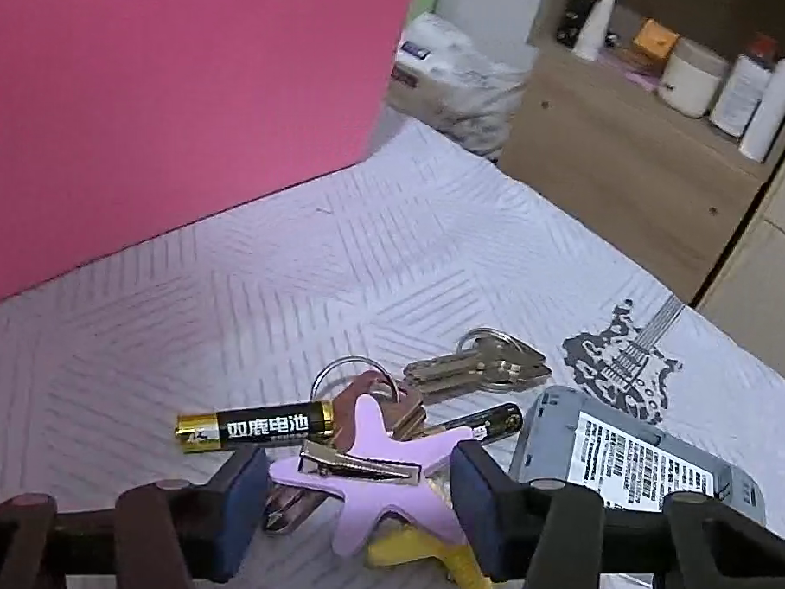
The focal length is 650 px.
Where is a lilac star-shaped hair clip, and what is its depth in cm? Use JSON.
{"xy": [377, 470], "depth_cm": 15.8}
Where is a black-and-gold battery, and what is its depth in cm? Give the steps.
Position in the image: (256, 428)
Opposite edges: (175, 436), (335, 419)
Apparent span = sqrt((335 - 175)**2 + (436 - 419)**2) = 161 px
Actual span ~ 4.7 cm
Distance from the camera = focal length * actual span / apparent span = 650 * 4.7 / 161 = 19.0 cm
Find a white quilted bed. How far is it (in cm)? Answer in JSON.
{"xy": [188, 322], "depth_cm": 21.3}
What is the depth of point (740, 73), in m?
0.875
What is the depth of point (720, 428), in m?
0.239
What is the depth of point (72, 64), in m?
0.151
